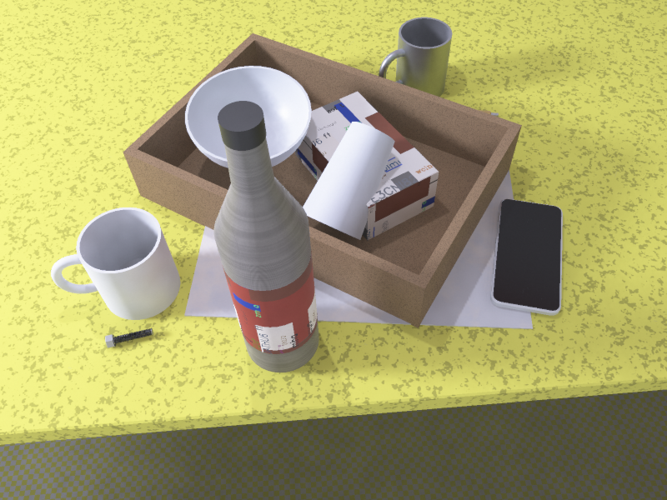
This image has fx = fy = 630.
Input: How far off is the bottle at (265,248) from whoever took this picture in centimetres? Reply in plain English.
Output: Around 47.4 cm.
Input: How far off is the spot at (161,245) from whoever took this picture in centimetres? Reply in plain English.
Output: Around 62.9 cm.
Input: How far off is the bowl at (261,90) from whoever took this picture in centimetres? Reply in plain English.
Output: Around 76.9 cm.
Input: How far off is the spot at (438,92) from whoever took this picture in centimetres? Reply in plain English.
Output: Around 86.6 cm.
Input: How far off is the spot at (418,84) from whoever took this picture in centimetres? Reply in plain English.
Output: Around 84.6 cm.
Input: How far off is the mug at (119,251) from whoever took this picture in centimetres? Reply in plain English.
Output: Around 69.4 cm.
